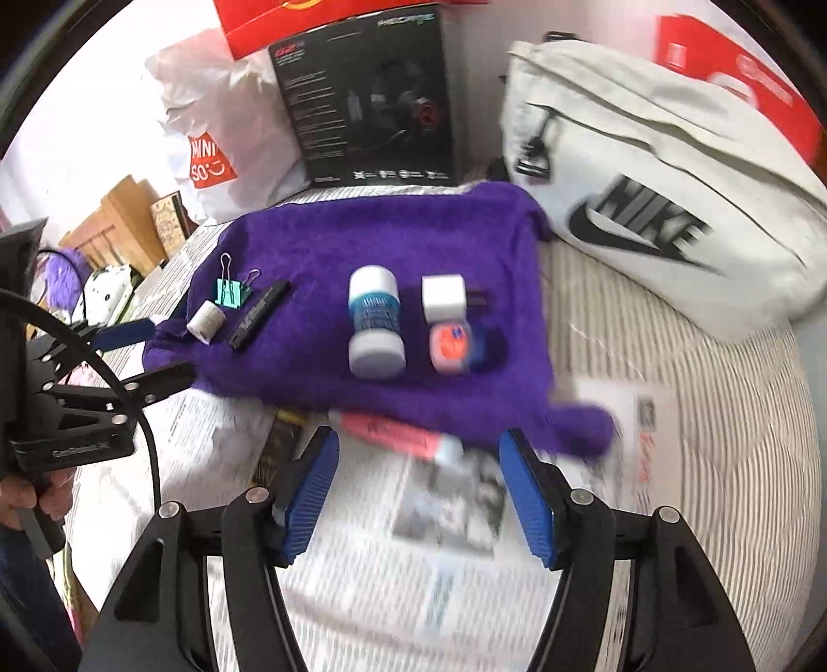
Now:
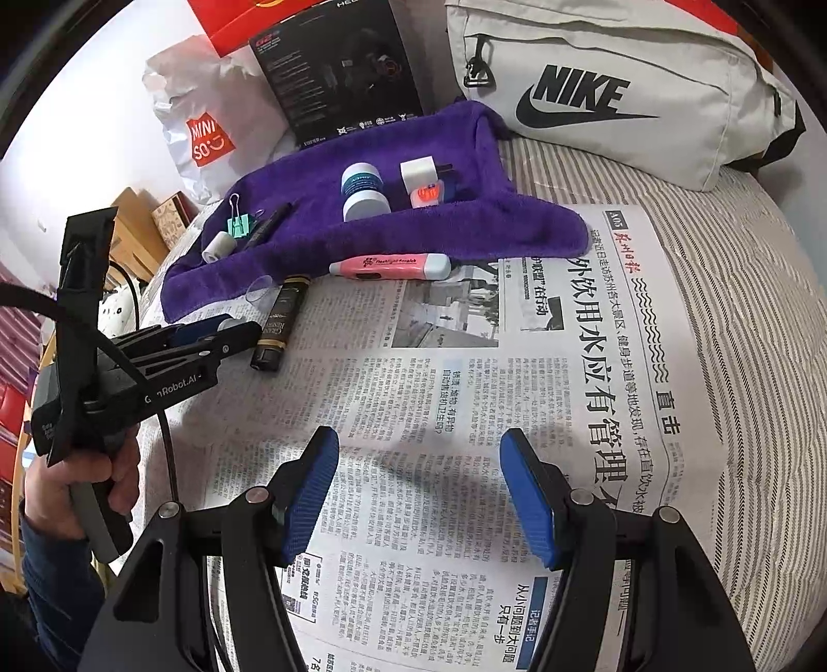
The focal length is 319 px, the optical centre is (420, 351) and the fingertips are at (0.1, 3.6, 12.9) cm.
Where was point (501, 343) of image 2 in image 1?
[497, 554]
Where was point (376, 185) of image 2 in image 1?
[392, 319]
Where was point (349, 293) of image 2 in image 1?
[350, 454]
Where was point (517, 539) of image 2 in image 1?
out of view
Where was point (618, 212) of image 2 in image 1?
[650, 403]
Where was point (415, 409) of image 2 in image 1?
[409, 602]
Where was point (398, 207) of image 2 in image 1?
[415, 353]
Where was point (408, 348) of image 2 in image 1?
[406, 540]
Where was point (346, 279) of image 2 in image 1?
[347, 434]
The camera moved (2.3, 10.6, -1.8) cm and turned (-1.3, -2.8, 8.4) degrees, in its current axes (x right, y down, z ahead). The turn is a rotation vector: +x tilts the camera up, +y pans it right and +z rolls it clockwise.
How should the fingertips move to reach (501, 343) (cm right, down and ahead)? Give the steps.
In image 1: (497, 554)
Lens distortion: too large to triangulate
Estimated depth ≈ 16.4 cm
Right of the camera = (x - centre x) * depth / focal length = (501 - 420) * 16.4 / 319 = 4.2 cm
Down from the camera = (y - centre y) * depth / focal length = (343 - 351) * 16.4 / 319 = -0.4 cm
From the fingertips = (right, down, depth) - fingertips = (4.2, -0.4, 16.4) - (0.1, 3.6, 12.9) = (4.1, -4.0, 3.5) cm
If I closed now, would that point be between the fingertips? no
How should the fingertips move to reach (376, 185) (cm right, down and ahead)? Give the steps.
In image 1: (392, 319)
Lens distortion: too large to triangulate
Estimated depth ≈ 22.4 cm
Right of the camera ≈ -3.5 cm
Down from the camera ≈ -13.0 cm
From the fingertips = (right, down, depth) - fingertips = (-3.5, -13.0, 22.4) - (0.1, 3.6, 12.9) = (-3.6, -16.6, 9.5) cm
If I closed now, would that point be between the fingertips? no
